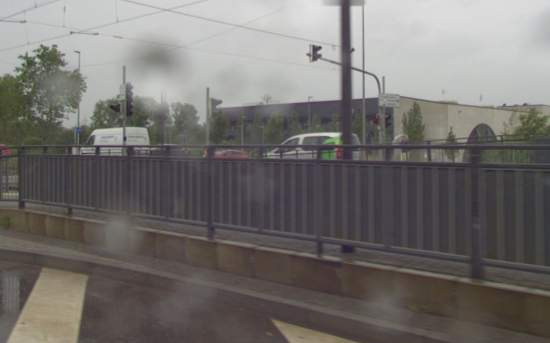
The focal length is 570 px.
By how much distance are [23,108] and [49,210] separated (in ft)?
178

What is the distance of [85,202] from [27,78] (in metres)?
56.2

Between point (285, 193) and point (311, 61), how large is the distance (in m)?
22.6

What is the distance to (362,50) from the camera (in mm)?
35091

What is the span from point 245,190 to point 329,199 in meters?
0.99

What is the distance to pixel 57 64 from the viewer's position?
57674mm

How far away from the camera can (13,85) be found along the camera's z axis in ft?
220

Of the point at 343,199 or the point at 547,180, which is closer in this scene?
the point at 343,199

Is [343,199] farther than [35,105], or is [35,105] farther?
[35,105]

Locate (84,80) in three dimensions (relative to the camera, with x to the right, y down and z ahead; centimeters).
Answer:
(-2002, -937, 5909)

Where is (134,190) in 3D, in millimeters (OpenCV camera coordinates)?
(-1690, 215, 6862)

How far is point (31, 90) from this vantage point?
6082 cm

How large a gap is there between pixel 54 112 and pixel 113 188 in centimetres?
5379

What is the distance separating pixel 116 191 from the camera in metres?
7.21

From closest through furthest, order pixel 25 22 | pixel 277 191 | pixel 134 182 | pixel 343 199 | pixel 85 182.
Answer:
pixel 343 199, pixel 277 191, pixel 134 182, pixel 85 182, pixel 25 22

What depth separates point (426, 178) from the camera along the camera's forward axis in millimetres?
14297

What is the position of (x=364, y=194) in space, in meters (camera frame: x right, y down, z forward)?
(0.74, 0.18, 4.84)

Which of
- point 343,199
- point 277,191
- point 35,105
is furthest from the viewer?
point 35,105

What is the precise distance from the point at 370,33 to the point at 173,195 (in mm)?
28127

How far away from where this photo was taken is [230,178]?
19.4 feet

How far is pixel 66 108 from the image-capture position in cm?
6062

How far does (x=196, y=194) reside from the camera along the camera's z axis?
624 cm

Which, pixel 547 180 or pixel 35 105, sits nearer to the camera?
pixel 547 180
